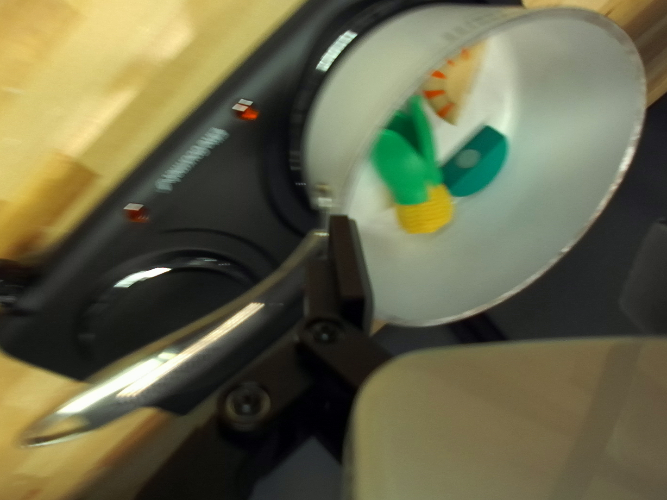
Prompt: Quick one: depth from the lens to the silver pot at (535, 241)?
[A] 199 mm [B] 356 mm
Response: [B] 356 mm

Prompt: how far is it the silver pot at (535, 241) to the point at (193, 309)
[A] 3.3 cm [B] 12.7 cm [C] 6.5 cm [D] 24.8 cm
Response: [D] 24.8 cm

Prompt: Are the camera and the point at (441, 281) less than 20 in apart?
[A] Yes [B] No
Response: [A] Yes

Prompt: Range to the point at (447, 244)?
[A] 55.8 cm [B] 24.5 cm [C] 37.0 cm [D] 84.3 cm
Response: [C] 37.0 cm

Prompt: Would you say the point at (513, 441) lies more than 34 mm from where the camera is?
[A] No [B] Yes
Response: [B] Yes

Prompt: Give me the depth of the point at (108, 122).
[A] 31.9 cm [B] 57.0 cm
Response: [A] 31.9 cm

